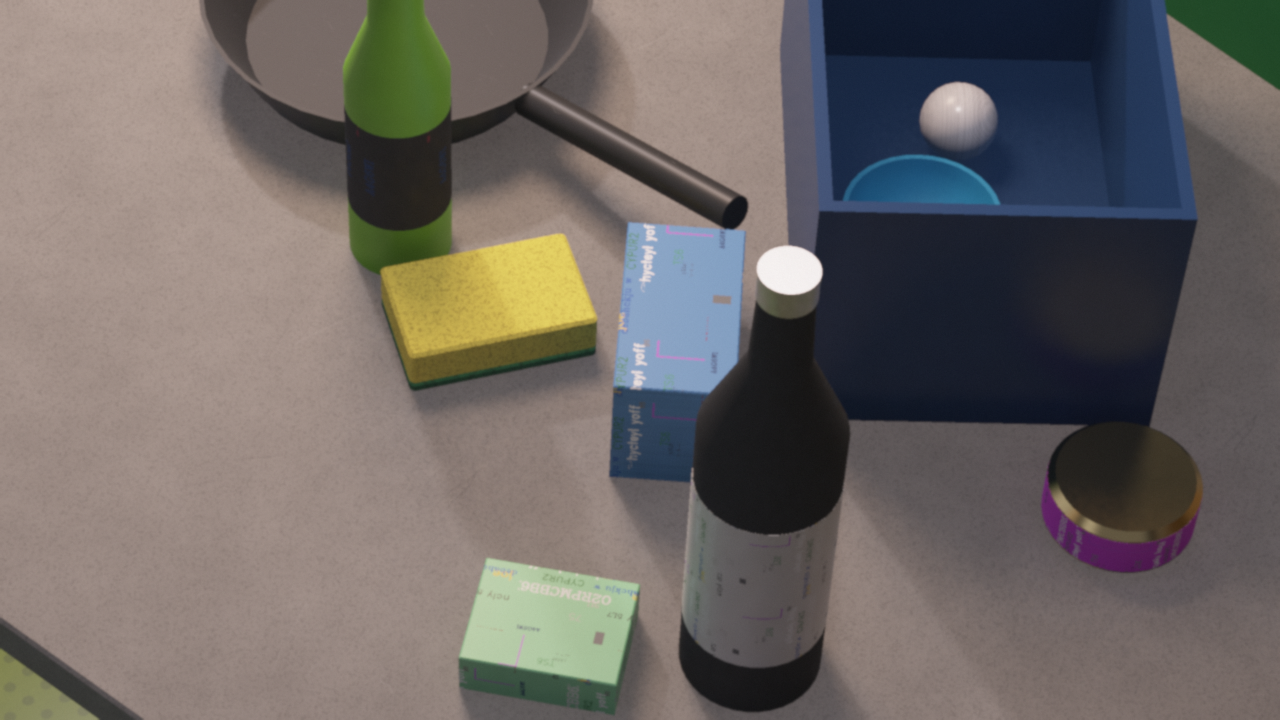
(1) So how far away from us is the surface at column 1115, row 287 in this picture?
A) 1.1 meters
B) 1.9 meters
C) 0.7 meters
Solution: B)
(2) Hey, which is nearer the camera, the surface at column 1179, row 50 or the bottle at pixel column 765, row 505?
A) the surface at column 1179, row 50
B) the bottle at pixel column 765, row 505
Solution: B)
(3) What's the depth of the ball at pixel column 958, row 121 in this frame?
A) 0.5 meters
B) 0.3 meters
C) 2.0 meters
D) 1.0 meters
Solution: C)
